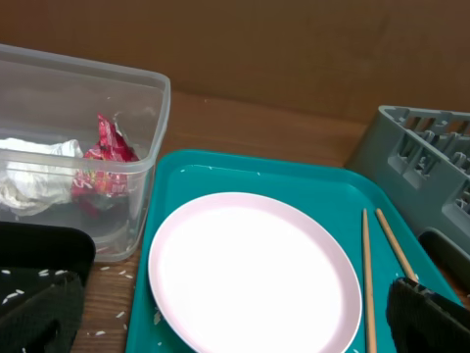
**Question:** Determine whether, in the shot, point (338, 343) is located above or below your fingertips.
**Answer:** below

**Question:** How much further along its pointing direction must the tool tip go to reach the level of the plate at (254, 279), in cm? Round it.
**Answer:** approximately 14 cm

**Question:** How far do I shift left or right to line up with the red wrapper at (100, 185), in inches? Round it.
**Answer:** 4 in left

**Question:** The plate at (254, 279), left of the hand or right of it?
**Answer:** right

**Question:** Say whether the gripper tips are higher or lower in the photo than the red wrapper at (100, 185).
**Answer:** lower

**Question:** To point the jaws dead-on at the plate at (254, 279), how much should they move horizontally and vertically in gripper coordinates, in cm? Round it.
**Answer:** 2 cm right / 13 cm down

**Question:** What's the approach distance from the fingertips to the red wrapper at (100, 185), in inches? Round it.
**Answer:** approximately 5 in

